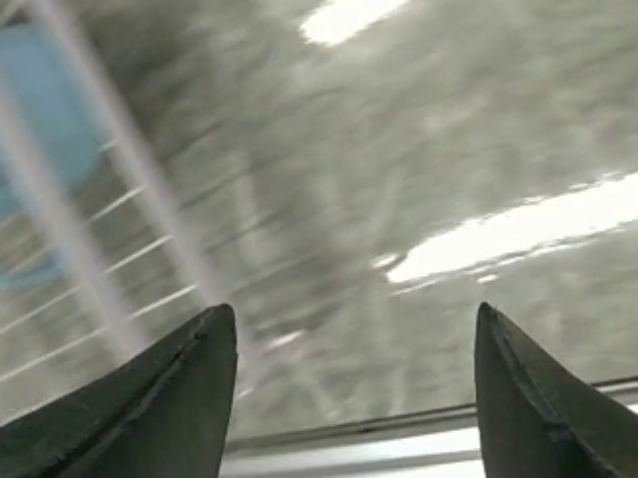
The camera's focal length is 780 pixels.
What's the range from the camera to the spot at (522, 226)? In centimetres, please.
around 32.2 cm
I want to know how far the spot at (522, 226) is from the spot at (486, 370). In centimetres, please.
around 20.1 cm
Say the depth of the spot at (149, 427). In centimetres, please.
around 10.1 cm
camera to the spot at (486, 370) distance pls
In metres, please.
around 0.131 m
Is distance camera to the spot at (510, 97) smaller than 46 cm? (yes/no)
yes
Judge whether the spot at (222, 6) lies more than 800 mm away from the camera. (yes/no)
no
